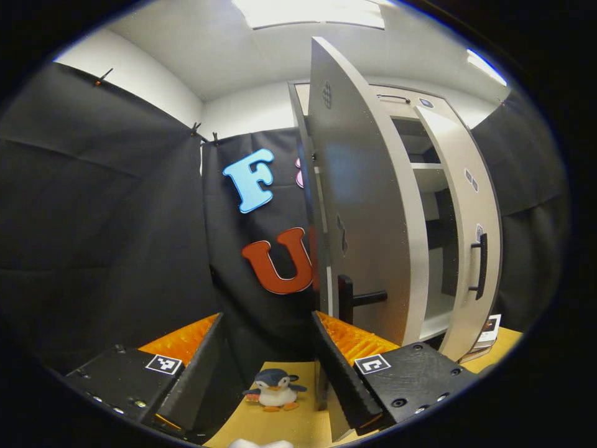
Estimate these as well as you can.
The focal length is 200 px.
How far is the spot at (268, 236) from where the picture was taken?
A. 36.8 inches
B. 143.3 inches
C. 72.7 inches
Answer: A
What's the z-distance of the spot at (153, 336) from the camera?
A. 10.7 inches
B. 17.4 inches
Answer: B
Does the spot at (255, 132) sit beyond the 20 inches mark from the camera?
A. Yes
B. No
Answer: A
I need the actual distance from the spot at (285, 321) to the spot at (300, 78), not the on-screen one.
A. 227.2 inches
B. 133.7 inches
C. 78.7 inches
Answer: C
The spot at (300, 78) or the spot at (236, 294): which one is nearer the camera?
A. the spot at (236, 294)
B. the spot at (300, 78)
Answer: A
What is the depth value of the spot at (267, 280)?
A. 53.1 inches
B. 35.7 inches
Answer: B
